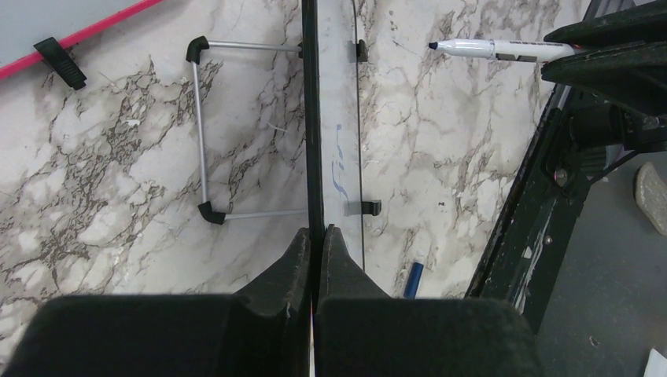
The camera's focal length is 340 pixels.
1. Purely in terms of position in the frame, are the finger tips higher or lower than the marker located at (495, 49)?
Lower
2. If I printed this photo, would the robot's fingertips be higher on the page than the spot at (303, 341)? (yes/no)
Yes
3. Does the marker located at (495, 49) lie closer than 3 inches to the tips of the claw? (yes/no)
No
